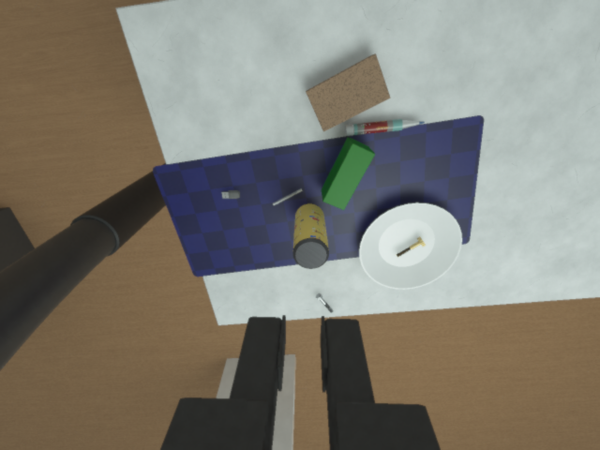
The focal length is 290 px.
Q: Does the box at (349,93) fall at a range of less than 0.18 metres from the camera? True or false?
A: false
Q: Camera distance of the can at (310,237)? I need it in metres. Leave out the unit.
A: 0.416
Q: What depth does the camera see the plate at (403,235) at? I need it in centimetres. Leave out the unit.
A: 55.4
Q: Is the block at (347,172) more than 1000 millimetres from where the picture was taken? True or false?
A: false
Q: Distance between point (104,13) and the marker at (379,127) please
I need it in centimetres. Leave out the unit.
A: 129.4
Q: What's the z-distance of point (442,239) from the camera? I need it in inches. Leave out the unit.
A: 21.7
